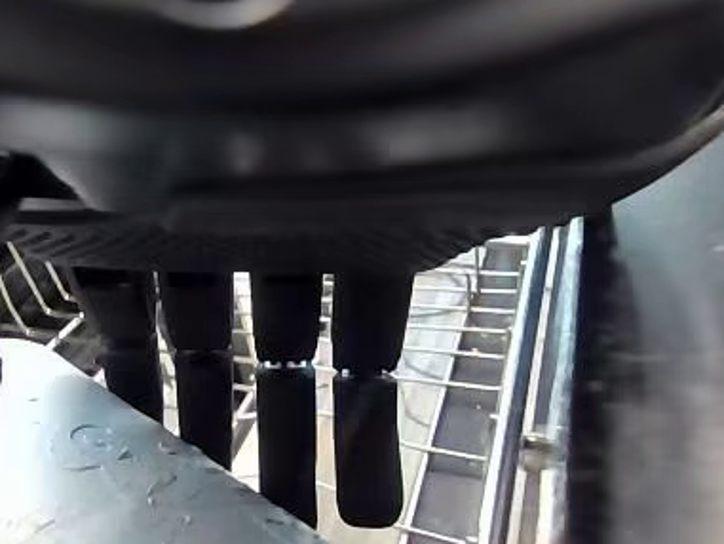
[request] Can you tell how far the surface at <352, 514> is from the camera?
[reply] 13.7 cm.
[request] Which is closer to the camera if you compare the surface at <534, 113> and the surface at <221, 503>?
[reply] The surface at <534, 113>.
[request] Between the surface at <403, 212> and the surface at <189, 158>, how far is it?
[reply] 2.5 cm.
[request] Estimate the distance from the camera to the surface at <472, 196>.
[reply] 6.6 cm.
[request] Find the distance between the surface at <189, 158> and the camera.
[reply] 5.5 cm.
